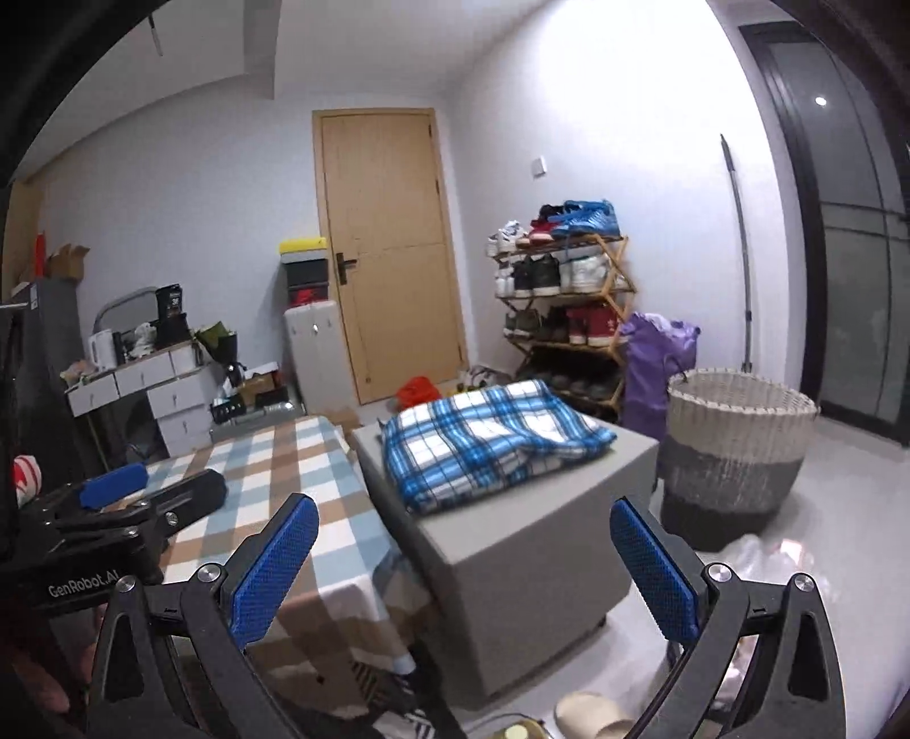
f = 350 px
Q1. Report the longest visible dimension of the plaid cloth near (453, 450). I need it in mm. Answer in JSON.
A1. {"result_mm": 235}

